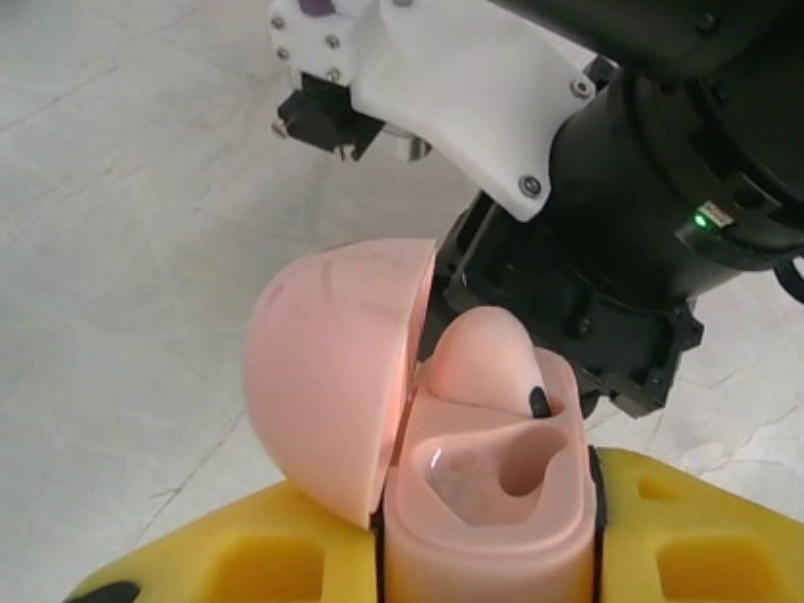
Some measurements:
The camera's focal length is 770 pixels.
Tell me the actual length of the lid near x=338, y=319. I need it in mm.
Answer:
I'd guess 26 millimeters.
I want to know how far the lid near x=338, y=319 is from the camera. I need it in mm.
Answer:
Looks like 72 millimeters.
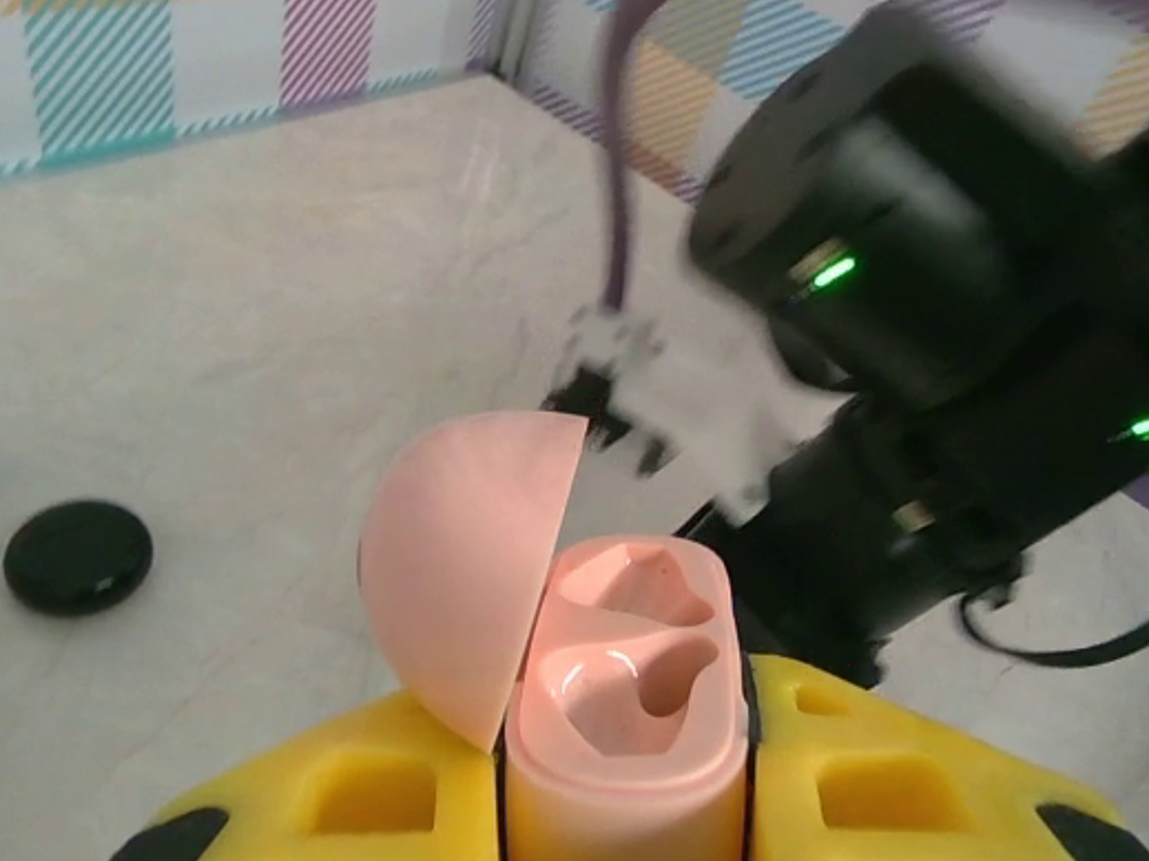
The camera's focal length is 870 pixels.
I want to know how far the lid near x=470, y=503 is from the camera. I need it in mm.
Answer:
Looks like 71 millimeters.
